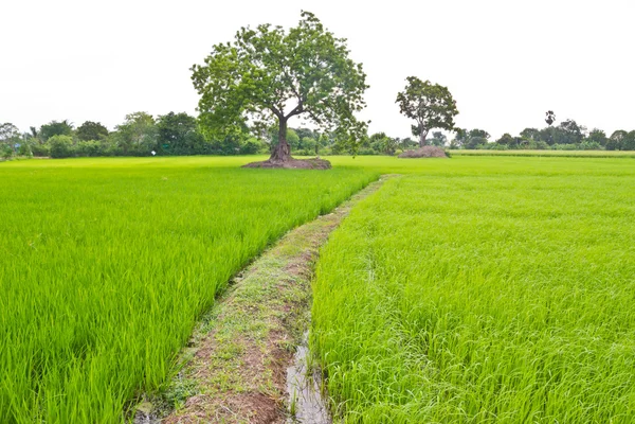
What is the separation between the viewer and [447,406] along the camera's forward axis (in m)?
1.60

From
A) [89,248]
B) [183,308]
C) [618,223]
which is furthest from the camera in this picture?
[618,223]

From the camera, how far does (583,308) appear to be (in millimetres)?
2670

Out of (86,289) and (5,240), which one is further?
(5,240)

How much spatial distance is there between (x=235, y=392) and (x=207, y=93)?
20.4m

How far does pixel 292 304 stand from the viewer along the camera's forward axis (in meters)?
2.97

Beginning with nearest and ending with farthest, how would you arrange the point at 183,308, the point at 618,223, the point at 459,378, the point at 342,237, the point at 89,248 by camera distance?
the point at 459,378 < the point at 183,308 < the point at 89,248 < the point at 342,237 < the point at 618,223

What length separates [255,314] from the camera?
2668 mm

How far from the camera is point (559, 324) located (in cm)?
240

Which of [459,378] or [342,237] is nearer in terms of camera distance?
[459,378]

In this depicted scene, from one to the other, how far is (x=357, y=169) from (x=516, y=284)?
18.8 metres

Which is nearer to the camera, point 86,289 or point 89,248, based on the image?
point 86,289

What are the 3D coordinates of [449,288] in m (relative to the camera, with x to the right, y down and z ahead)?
(1.13, 0.66, 2.98)

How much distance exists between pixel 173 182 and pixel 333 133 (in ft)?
42.8

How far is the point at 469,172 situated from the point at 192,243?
62.4 feet

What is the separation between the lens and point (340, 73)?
2139cm

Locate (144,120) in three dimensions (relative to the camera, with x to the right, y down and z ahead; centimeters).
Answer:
(-2620, -1386, 5262)

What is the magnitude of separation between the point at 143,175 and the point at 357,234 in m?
13.6

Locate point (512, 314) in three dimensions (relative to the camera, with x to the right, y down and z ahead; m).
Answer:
(1.41, 0.74, 2.50)

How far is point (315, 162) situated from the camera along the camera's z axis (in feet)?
74.4

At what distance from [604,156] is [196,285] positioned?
5698 centimetres

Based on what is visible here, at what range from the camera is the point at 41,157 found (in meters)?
50.4

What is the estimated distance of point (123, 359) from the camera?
1.72 meters
